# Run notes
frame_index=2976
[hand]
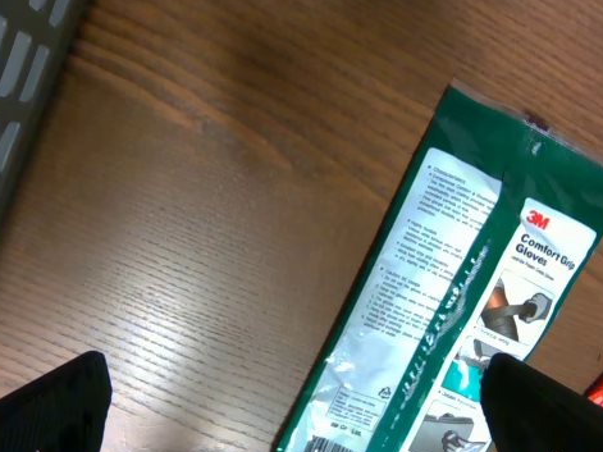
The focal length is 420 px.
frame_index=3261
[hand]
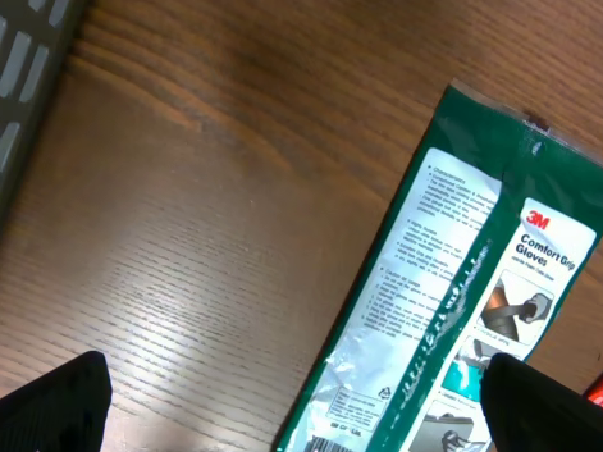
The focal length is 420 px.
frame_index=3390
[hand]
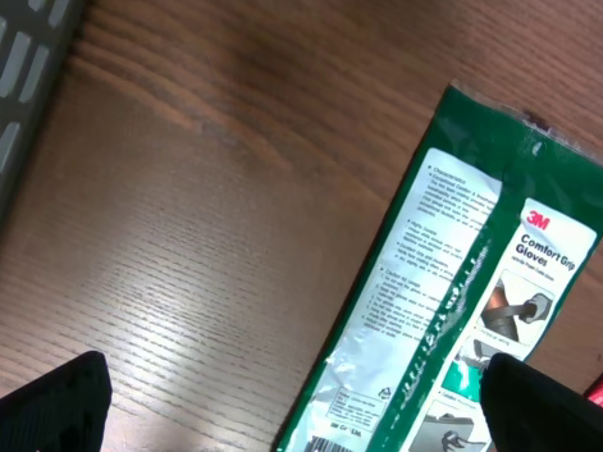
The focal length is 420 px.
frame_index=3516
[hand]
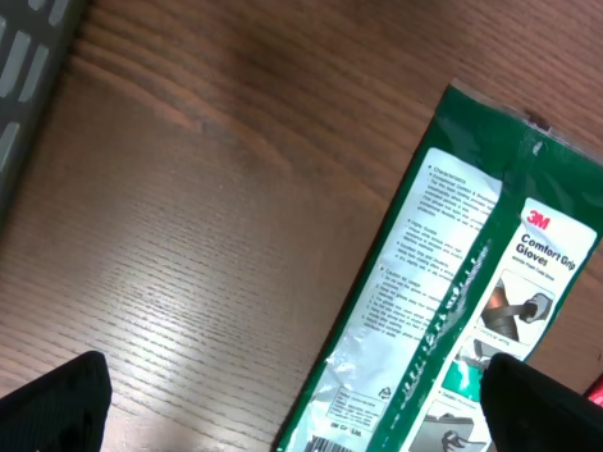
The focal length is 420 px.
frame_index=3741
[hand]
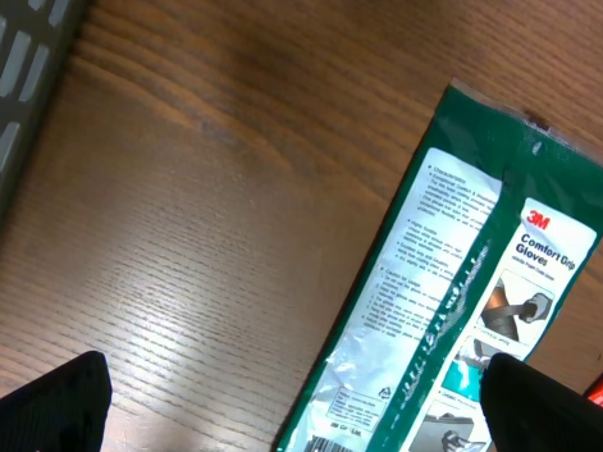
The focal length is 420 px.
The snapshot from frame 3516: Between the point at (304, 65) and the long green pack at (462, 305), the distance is 6.9in.
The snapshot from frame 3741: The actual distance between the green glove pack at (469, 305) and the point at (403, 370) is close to 2.3in.
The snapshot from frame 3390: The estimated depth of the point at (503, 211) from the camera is 10.1in.
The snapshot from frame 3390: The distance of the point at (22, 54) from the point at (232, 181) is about 4.6in.
